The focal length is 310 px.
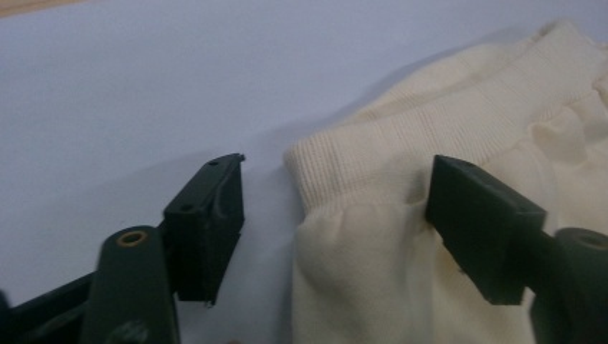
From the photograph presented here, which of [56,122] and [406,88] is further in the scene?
[406,88]

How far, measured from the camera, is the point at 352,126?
0.371ft

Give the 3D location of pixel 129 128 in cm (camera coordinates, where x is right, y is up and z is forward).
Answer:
(-6.3, 1.6, 11.1)

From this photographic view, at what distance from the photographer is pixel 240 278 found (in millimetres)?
102

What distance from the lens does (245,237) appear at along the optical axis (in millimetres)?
107

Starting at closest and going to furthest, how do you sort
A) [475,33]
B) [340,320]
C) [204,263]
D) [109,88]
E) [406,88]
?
[204,263]
[340,320]
[109,88]
[406,88]
[475,33]

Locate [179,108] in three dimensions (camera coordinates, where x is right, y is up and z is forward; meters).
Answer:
(-0.047, 0.024, 0.118)

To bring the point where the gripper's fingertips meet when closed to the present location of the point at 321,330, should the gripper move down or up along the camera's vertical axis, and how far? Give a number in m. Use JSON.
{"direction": "down", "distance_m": 0.043}

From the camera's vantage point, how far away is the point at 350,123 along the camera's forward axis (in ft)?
0.386

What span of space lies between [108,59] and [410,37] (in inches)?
5.54

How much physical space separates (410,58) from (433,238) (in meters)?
0.096

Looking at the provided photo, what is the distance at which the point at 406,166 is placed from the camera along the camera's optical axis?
112 millimetres

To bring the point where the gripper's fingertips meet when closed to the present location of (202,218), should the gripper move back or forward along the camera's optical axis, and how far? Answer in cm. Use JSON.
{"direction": "back", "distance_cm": 4.8}

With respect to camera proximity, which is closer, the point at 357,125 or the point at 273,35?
the point at 357,125

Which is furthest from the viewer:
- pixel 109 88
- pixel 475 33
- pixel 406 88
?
pixel 475 33

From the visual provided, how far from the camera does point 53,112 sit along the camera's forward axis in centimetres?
10.7

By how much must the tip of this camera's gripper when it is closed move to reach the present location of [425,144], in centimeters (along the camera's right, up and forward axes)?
(3.7, 1.3, 0.9)

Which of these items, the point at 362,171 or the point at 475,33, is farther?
the point at 475,33

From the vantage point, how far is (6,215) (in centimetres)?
9.3

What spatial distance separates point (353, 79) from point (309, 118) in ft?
0.104

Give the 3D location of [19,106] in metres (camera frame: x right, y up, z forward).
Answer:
(-0.097, 0.022, 0.105)

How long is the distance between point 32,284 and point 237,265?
0.189 ft

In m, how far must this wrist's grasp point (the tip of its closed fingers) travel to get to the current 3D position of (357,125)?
0.022

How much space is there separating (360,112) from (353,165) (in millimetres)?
31

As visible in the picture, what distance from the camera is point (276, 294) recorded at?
0.102 m

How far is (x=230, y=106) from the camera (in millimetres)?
124
